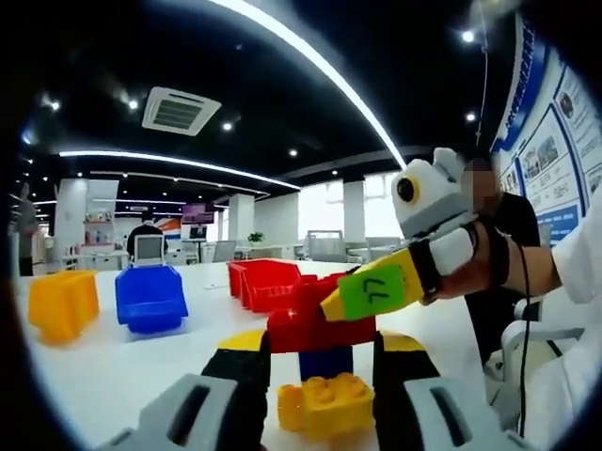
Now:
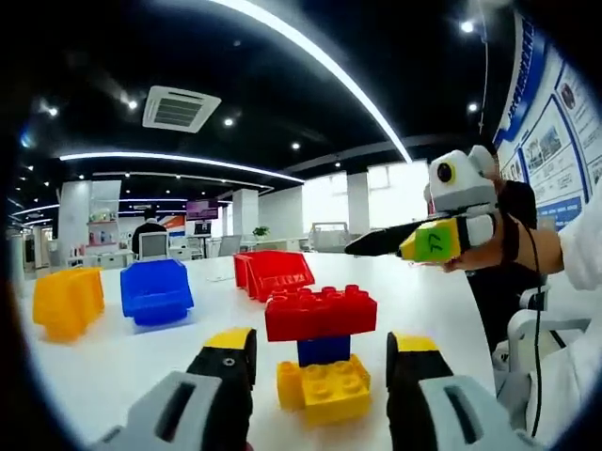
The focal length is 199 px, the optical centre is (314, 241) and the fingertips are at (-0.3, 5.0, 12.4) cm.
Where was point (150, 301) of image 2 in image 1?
[144, 308]
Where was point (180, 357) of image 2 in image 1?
[178, 367]
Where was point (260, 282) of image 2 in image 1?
[254, 292]
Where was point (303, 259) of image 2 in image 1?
[297, 270]
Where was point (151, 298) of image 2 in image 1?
[146, 306]
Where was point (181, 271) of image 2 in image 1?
[175, 279]
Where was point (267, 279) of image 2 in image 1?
[261, 289]
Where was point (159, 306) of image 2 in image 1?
[153, 315]
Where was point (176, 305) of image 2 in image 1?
[170, 314]
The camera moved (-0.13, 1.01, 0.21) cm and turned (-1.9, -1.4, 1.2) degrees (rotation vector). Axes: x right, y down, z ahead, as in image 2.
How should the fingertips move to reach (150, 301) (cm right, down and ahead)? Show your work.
Same point in image 1: (144, 308)
Lens distortion: too large to triangulate
Estimated depth ≈ 19.0 cm
Right of the camera ≈ -22.2 cm
Down from the camera ≈ 8.0 cm
Offset = (right, down, depth) - fingertips = (-22.2, 8.0, 19.0) - (-0.3, 5.0, 12.4) = (-21.9, 3.0, 6.6) cm
Would closing now pinch that exact spot? no
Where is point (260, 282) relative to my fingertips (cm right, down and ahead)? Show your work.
Same point in image 1: (254, 292)
Lens distortion: small
Corrected for the turn = (254, 292) rotated by (1.9, 1.4, -1.2) degrees = (261, 286)
Shift in y = 286 - 282 = 4 px, too small to triangulate
Estimated depth ≈ 31.5 cm
Right of the camera ≈ -8.9 cm
Down from the camera ≈ 6.8 cm
Offset = (right, down, depth) - fingertips = (-8.9, 6.8, 31.5) - (-0.3, 5.0, 12.4) = (-8.6, 1.8, 19.1) cm
Would closing now pinch that exact spot? no
